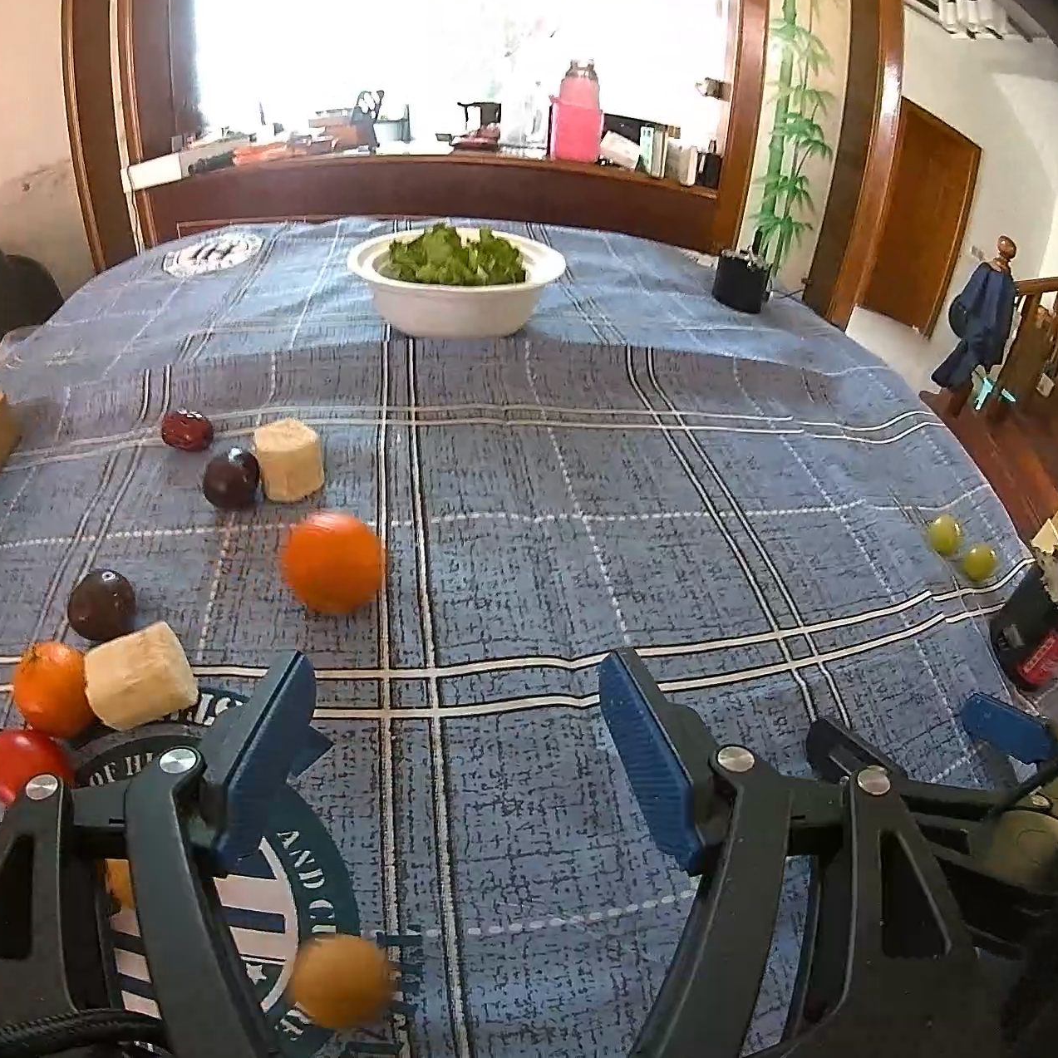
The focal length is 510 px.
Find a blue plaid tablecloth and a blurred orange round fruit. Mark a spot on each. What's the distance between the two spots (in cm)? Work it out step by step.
Blue plaid tablecloth: pixel (647, 494), depth ≈ 23.4 cm
Blurred orange round fruit: pixel (332, 561), depth ≈ 16.3 cm
Difference in the image plane ≈ 13.5 cm
Depth difference = 23.4 − 16.3 = 7.1 cm
Straight-line distance = √(difference in the image plane² + depth difference²) = √(13.5² + 7.1²) = 15.3 cm
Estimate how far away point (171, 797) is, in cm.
6.1
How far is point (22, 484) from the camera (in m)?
0.229
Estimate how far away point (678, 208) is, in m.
0.639
